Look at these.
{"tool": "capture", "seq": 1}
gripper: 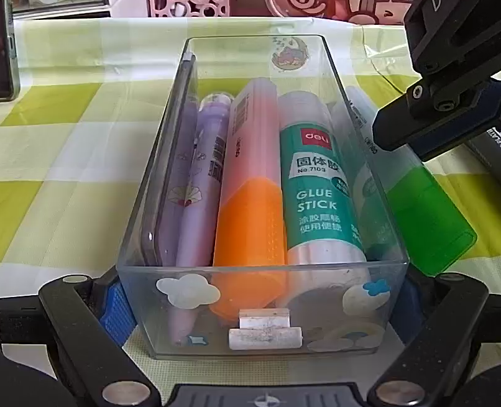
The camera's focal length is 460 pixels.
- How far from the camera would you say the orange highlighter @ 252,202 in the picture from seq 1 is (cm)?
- 14.5 centimeters or so.
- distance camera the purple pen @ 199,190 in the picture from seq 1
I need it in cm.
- The purple pen @ 199,190 in the picture from seq 1 sits about 15.9 centimeters away.
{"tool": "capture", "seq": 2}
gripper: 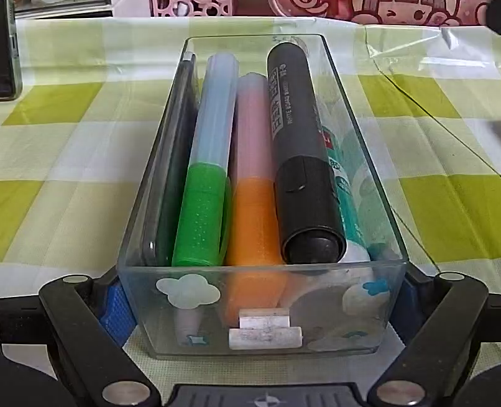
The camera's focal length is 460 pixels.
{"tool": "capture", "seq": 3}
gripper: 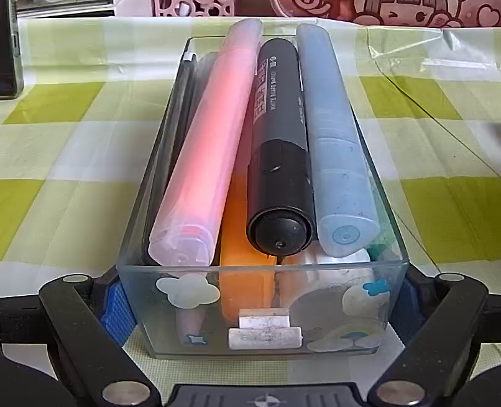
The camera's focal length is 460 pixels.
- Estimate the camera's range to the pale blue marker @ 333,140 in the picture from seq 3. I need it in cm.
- I'd estimate 14.0 centimeters.
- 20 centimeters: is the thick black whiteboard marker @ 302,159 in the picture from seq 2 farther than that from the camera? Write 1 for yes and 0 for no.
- 0
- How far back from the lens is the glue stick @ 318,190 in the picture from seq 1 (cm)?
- Roughly 14.9 centimeters from the viewpoint.
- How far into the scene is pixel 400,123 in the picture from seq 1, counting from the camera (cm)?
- It's 16.5 centimeters away.
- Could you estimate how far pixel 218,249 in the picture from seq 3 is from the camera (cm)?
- I'd estimate 11.8 centimeters.
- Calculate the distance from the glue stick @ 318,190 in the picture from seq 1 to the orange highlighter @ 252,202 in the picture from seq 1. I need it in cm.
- Somewhere around 2.2 centimeters.
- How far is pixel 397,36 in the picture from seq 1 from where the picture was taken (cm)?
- 29.6 centimeters or so.
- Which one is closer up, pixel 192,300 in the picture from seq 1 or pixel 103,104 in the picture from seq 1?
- Pixel 192,300 in the picture from seq 1, it seems.
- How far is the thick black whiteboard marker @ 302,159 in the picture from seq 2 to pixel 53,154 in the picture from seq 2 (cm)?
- The distance is about 14.8 centimeters.
